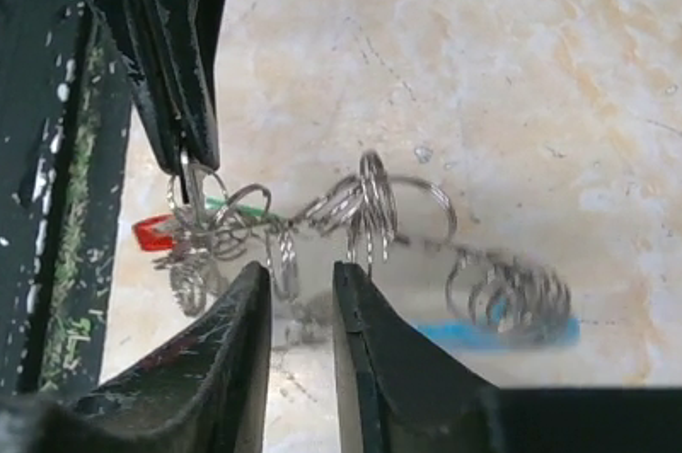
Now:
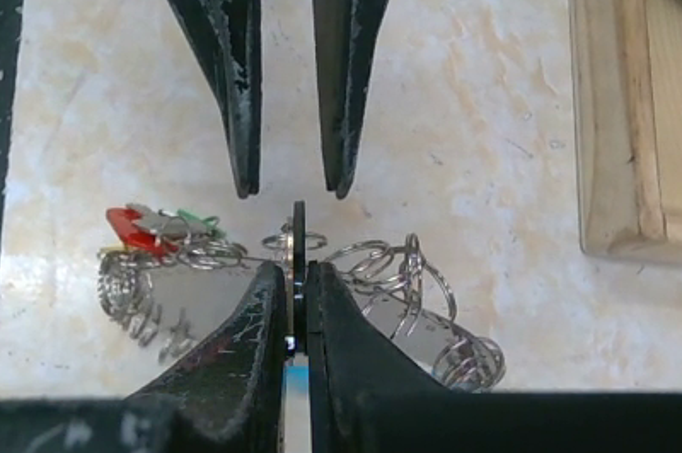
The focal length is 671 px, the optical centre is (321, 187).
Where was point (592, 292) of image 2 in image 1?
out of view
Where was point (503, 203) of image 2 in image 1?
[650, 192]
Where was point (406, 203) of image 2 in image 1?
[521, 204]
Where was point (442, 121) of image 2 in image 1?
[559, 110]
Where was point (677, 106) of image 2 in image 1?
out of view
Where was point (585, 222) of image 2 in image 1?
out of view
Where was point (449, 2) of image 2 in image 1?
out of view
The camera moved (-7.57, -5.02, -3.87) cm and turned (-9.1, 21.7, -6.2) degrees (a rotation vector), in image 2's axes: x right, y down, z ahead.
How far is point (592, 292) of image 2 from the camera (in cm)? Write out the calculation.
Same point in image 1: out of view, so can't triangulate
Depth ≈ 39.1 cm
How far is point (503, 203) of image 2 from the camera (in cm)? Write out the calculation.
Same point in image 1: (650, 192)
Lens distortion: small
With the camera's turn undone = (650, 192) rotated by (9.1, -21.7, 6.2) degrees = (378, 108)
Shift in x = 378 − 503 = -125 px
Pixels from centre = 378 − 321 = 57 px
Depth = (focal length × move right − pixels from centre × move ahead) ÷ shift = (671 × (-7.57) − 57 × (-3.87)) ÷ (-125) = (-5079.47 − (-220.59)) ÷ (-125) = -4858.88 ÷ (-125) = 38.9 cm
